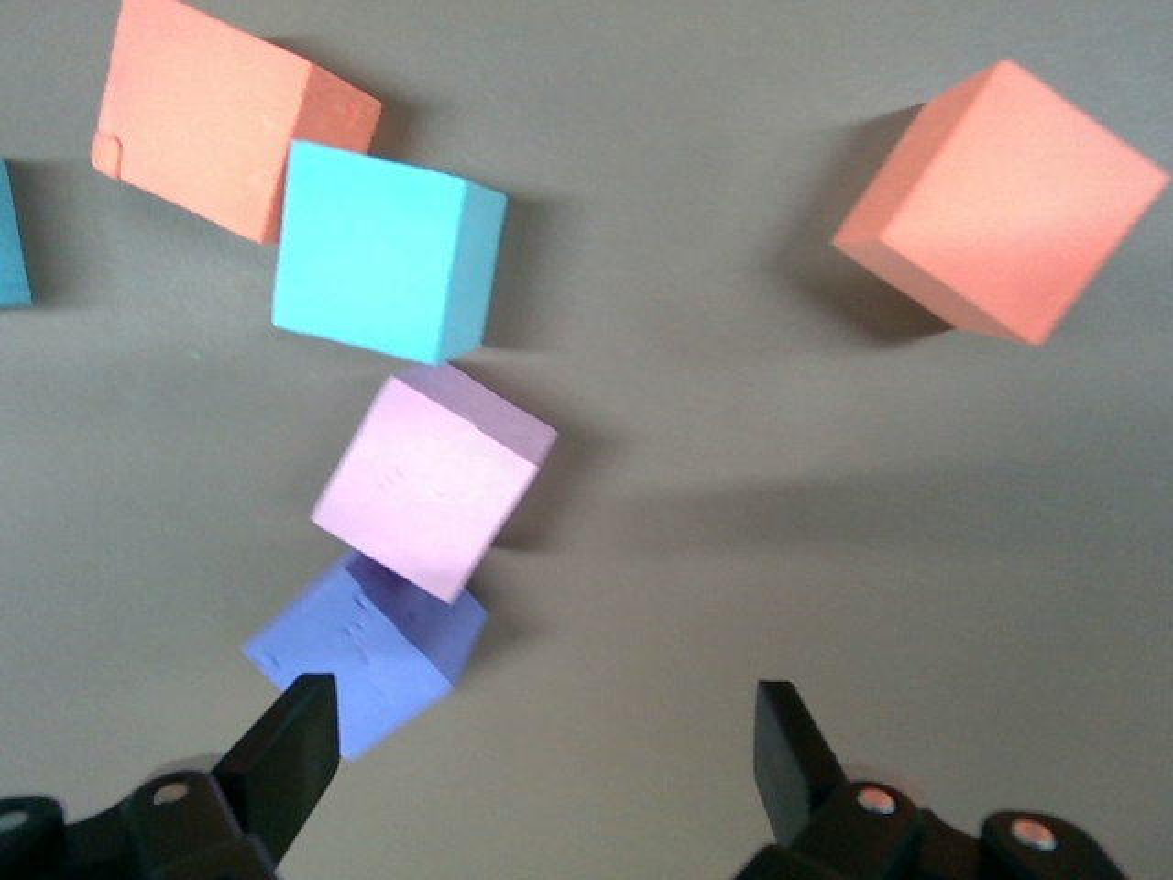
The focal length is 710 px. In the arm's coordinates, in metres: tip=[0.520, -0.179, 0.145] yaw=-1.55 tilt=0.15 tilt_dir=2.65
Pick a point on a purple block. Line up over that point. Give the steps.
Purple block: pixel (367, 651)
Spot straight below the gripper: (593, 514)
Offset right in the image ≈ -0.084 m
Offset up in the image ≈ -0.037 m
Image right, in the arm's axes = (cos(yaw), sin(yaw)) = (cos(-1.55), sin(-1.55)) = (0.021, -1.000)
Image up, in the arm's axes = (-sin(yaw), cos(yaw)) = (1.000, 0.021)
Move = offset right × image right + offset up × image up = -0.084 × (0.021, -1.000) + (-0.037) × (1.000, 0.021) = (-0.039, 0.083) m
Target = tip + move = (0.520, -0.179) + (-0.039, 0.083) = (0.481, -0.096) m
Length of the move = √((-0.039)² + 0.083²) = 0.092 m
Already lined up (within 0.02 m)? 0.092 ≥ 0.02, so no
